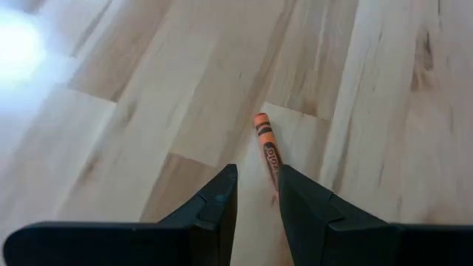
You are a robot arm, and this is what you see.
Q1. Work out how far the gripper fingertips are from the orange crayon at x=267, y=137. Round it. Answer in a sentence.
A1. From the fingertips, the distance to the orange crayon at x=267, y=137 comes to 3 cm.

